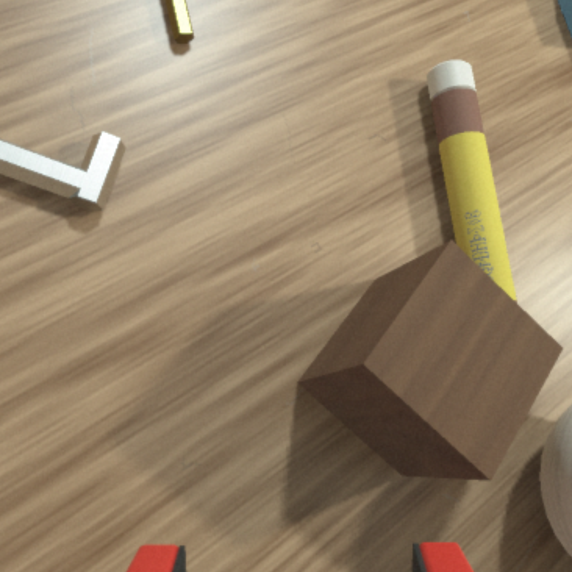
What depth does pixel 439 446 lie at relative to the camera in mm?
144

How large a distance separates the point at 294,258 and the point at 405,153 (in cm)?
5.2

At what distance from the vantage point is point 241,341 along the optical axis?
169mm

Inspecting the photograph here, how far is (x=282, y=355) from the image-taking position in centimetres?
17.2

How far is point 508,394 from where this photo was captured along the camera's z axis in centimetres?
14.7

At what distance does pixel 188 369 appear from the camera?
0.16 metres

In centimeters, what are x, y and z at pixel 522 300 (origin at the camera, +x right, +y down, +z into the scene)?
(7.4, 0.5, 20.4)

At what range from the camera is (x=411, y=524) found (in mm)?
173

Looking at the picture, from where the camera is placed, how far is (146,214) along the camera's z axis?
0.17m

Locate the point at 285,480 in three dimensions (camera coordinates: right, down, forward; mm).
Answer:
(0, 48, 165)

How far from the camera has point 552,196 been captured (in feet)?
0.72
